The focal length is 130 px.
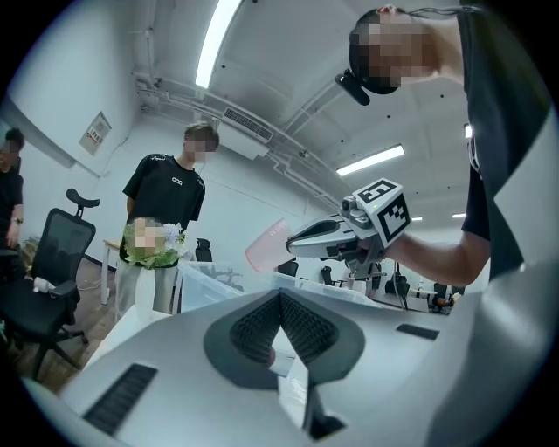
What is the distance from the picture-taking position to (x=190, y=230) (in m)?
2.142

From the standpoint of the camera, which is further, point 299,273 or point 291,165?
point 299,273

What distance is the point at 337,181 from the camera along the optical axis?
3.656 metres

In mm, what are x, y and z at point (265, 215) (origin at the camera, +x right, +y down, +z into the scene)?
(-326, -194, 2940)

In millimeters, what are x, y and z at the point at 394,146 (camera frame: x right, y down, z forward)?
(1673, -1136, 1406)

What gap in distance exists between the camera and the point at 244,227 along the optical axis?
268.1 centimetres

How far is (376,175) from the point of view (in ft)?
10.480

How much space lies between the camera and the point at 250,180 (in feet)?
9.153

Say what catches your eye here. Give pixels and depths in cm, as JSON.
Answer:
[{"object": "cup", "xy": [267, 246], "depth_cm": 22.9}]

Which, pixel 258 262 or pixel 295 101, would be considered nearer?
pixel 258 262

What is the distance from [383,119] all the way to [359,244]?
3.043 metres

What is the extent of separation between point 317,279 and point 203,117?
4.897m

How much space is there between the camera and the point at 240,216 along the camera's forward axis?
2658mm

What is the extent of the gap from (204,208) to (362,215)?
8.605 ft

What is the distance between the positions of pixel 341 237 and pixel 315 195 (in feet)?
11.105

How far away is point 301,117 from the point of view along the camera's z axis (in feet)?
6.614

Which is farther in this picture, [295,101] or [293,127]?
[293,127]

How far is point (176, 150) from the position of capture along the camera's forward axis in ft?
6.375
